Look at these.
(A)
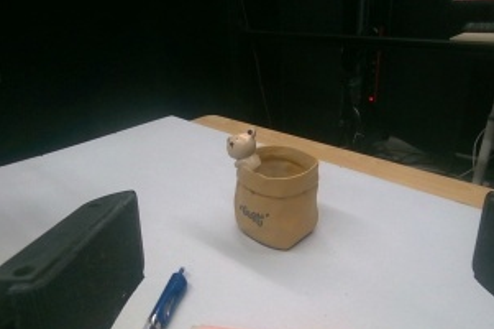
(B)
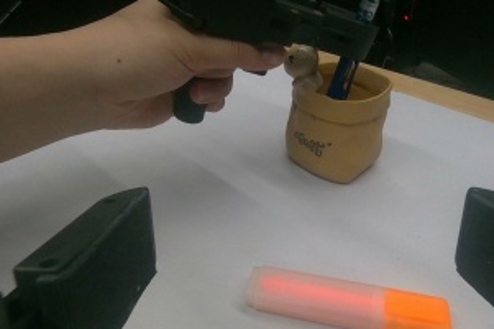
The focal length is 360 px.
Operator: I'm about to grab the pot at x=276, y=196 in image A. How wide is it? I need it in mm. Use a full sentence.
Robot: A gripper closing on the pot at x=276, y=196 in image A needs an opening of about 76 millimetres.
